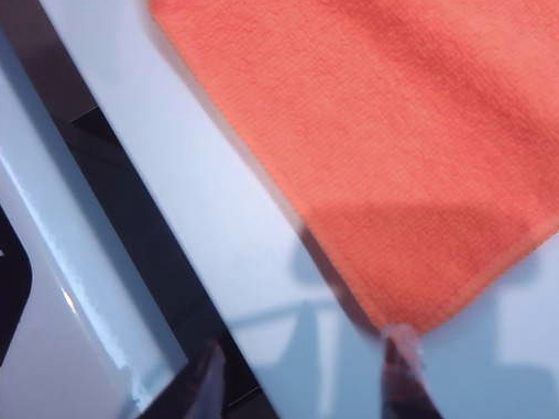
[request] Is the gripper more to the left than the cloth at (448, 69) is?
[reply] yes
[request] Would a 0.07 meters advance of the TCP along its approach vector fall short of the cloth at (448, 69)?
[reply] yes
